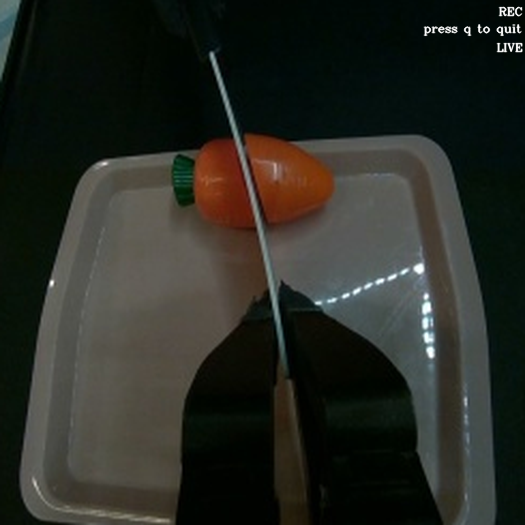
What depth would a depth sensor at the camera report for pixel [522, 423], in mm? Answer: About 145 millimeters.
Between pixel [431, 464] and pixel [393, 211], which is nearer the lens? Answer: Pixel [431, 464].
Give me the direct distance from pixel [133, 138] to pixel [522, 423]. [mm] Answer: About 247 millimeters.
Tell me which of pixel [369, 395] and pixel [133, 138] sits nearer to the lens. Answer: Pixel [369, 395].
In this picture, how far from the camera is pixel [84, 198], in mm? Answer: About 213 millimeters.
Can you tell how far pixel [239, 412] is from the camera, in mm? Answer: About 72 millimeters.
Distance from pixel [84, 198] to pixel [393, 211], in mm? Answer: About 186 millimeters.
